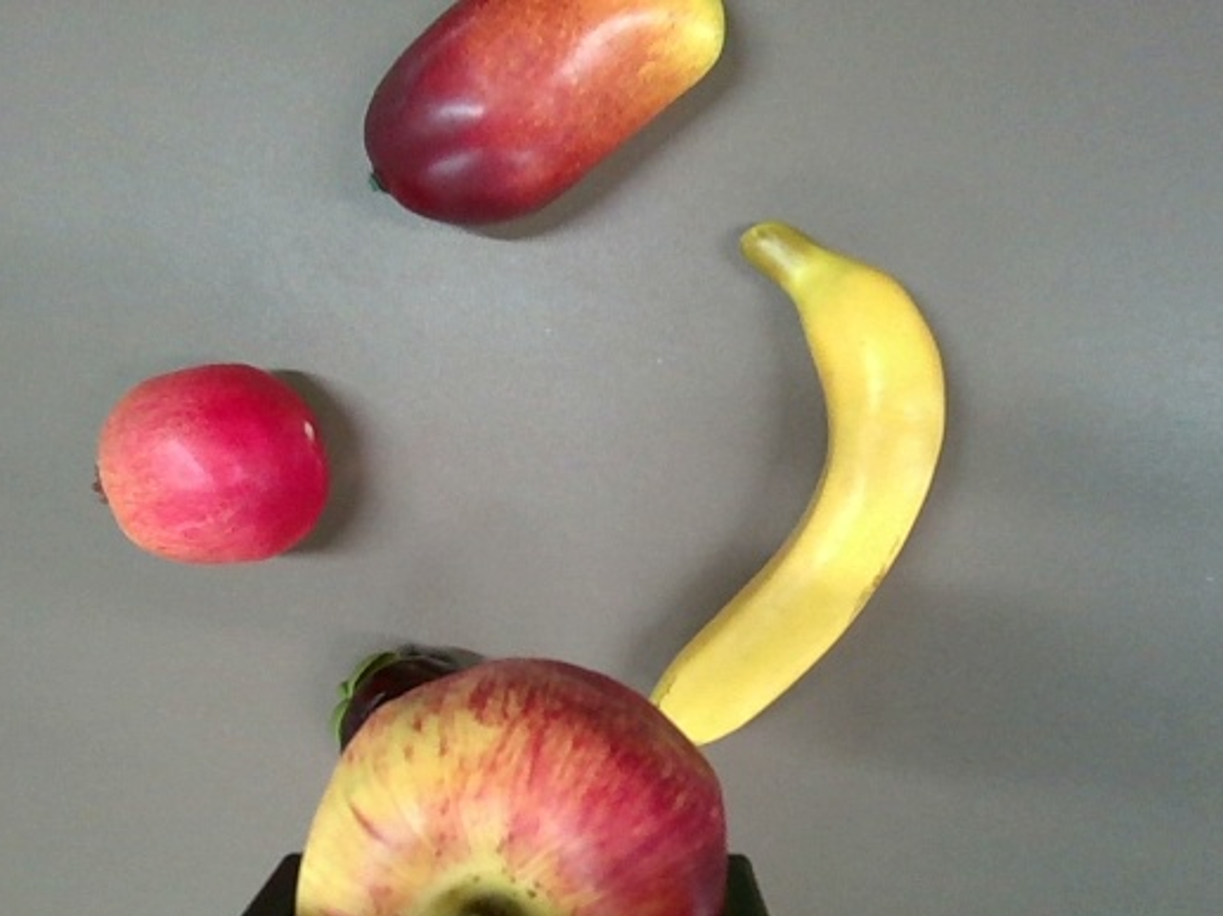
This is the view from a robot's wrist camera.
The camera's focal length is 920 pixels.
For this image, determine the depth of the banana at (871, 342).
29.6 cm.
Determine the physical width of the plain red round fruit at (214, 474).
7.7 cm.
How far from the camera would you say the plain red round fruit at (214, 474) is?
30.9 cm.
